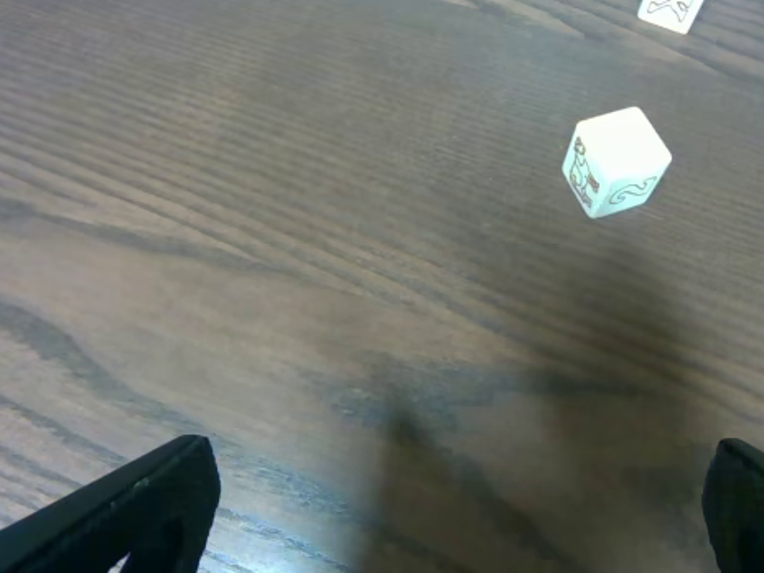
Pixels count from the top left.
the white block at (619, 158) width (real) ... 4.0 cm.
